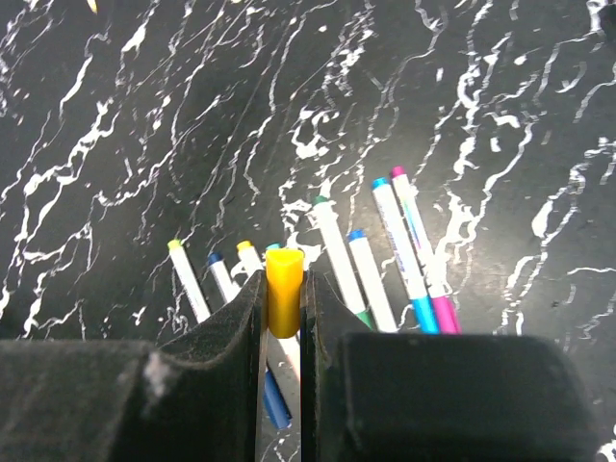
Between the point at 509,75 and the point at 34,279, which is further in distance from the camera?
the point at 34,279

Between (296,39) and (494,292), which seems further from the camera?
(296,39)

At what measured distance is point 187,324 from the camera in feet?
1.004

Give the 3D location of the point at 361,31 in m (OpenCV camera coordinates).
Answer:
(0.043, -0.165, 0.304)

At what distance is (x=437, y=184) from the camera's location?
285 mm

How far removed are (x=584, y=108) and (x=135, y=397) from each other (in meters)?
0.341

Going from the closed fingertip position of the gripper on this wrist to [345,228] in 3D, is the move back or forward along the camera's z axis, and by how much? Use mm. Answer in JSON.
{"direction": "forward", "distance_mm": 143}

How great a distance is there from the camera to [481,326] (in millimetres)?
271

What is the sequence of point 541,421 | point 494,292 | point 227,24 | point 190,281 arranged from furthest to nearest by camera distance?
point 227,24
point 190,281
point 494,292
point 541,421

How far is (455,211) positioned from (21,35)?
42.7 centimetres

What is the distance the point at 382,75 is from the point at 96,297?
301 mm

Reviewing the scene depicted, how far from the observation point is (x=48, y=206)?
337 millimetres

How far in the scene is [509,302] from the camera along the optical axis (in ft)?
0.885

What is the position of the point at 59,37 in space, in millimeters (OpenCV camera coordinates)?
(-233, -185, 350)

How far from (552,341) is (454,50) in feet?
0.745

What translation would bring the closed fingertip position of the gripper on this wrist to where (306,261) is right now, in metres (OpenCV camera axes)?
(0.006, 0.004, 0.146)

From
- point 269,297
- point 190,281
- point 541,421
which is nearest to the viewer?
point 541,421

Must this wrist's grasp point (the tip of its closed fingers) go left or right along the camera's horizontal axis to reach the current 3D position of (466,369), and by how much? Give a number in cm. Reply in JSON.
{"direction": "right", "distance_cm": 2.2}

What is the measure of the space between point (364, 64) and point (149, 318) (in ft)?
0.889

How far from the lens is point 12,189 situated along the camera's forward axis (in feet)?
1.130

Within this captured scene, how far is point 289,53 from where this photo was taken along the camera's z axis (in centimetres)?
31.3

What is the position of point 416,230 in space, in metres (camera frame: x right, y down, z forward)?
(0.078, -0.003, 0.274)

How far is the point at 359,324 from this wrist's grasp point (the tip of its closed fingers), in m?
0.063

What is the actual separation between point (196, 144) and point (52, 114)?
14.8 centimetres

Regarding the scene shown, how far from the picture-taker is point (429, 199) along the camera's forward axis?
285mm

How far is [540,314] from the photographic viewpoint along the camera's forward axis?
0.872 ft
